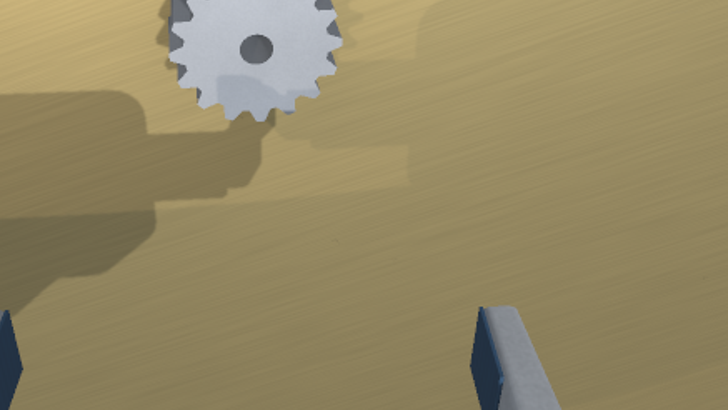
Question: The spot at (34,137) is on the left or the right of the end effector?
Answer: left

Question: Please say distance from gripper finger tip until the gear at (242,14). [millimeters]
Answer: 108mm

Question: To grab the spot at (410,125), do I steer left or right?
Answer: right

